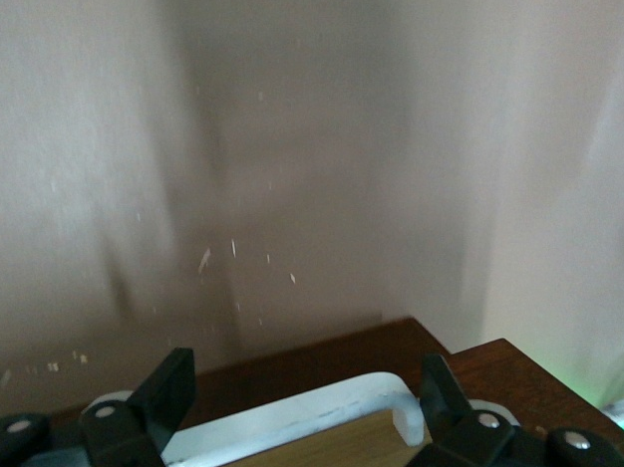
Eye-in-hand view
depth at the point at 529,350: 40 centimeters.
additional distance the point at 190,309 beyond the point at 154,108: 5 centimeters.
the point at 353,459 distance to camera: 18 centimeters.
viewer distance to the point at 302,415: 15 centimeters.
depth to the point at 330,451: 18 centimeters.
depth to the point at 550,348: 41 centimeters.
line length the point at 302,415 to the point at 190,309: 15 centimeters.
